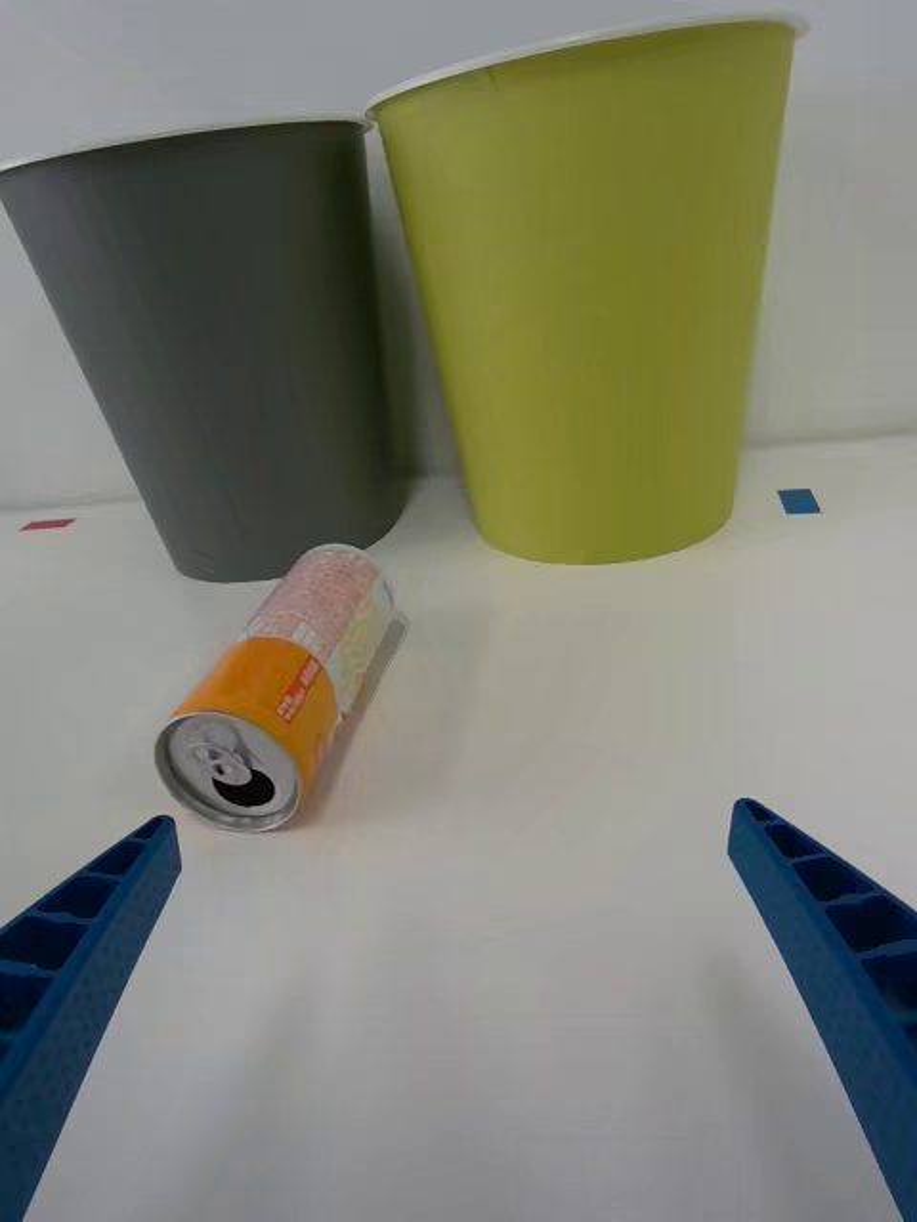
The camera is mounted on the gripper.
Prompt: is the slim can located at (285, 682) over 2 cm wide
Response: Yes.

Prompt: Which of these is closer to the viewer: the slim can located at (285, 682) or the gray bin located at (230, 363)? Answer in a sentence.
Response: Weighing the slim can located at (285, 682) against the gray bin located at (230, 363) for camera distance, the nearer is the slim can.

